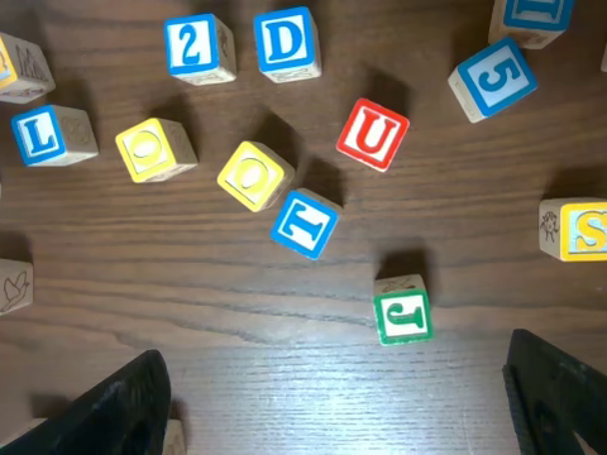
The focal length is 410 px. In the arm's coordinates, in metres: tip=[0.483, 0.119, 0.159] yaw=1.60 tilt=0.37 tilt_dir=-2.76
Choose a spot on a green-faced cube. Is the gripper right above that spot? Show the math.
Green-faced cube: pixel (400, 292)
Spot straight below the gripper: (362, 260)
Offset right in the picture ≈ 0.023 m
Offset up in the picture ≈ -0.013 m
Picture right, in the arm's axes = (cos(yaw), sin(yaw)) = (cos(1.60), sin(1.60)) = (-0.029, 1.000)
Picture up, in the arm's axes = (-sin(yaw), cos(yaw)) = (-1.000, -0.029)
Move = offset right · picture right + offset up · picture up = 0.023 · (-0.029, 1.000) + (-0.013) · (-1.000, -0.029) = (0.012, 0.023) m
Target = tip + move = (0.483, 0.119) + (0.012, 0.023) = (0.495, 0.142) m
Distance to move = √(0.012² + 0.023²) = 0.026 m
Lined up (within 0.02 m)? 0.026 ≥ 0.02, so no
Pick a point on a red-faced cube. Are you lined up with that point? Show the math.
Red-faced cube: pixel (374, 130)
Spot straight below the gripper: (362, 260)
Offset right in the picture ≈ 0.008 m
Offset up in the picture ≈ 0.075 m
Picture right, in the arm's axes = (cos(yaw), sin(yaw)) = (cos(1.60), sin(1.60)) = (-0.029, 1.000)
Picture up, in the arm's axes = (-sin(yaw), cos(yaw)) = (-1.000, -0.029)
Move = offset right · picture right + offset up · picture up = 0.008 · (-0.029, 1.000) + 0.075 · (-1.000, -0.029) = (-0.075, 0.006) m
Target = tip + move = (0.483, 0.119) + (-0.075, 0.006) = (0.408, 0.125) m
Distance to move = √((-0.075)² + 0.006²) = 0.075 m
Lined up (within 0.02 m)? 0.075 ≥ 0.02, so no
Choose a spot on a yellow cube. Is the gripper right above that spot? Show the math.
Yellow cube: pixel (156, 149)
Spot straight below the gripper: (362, 260)
Offset right in the picture ≈ -0.116 m
Offset up in the picture ≈ 0.066 m
Picture right, in the arm's axes = (cos(yaw), sin(yaw)) = (cos(1.60), sin(1.60)) = (-0.029, 1.000)
Picture up, in the arm's axes = (-sin(yaw), cos(yaw)) = (-1.000, -0.029)
Move = offset right · picture right + offset up · picture up = -0.116 · (-0.029, 1.000) + 0.066 · (-1.000, -0.029) = (-0.063, -0.118) m
Target = tip + move = (0.483, 0.119) + (-0.063, -0.118) = (0.420, 0.001) m
Distance to move = √((-0.063)² + (-0.118)²) = 0.134 m
Lined up (within 0.02 m)? 0.134 ≥ 0.02, so no
